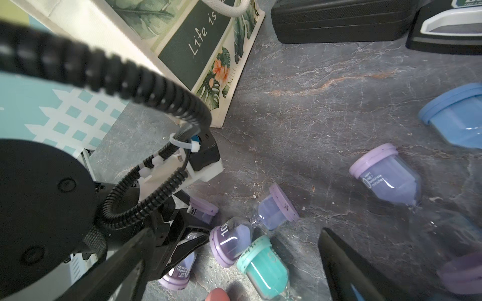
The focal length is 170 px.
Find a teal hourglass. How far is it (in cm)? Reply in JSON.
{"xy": [262, 268], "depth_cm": 16.6}
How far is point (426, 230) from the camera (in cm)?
14.8
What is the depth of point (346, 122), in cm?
21.7
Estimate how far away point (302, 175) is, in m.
0.216
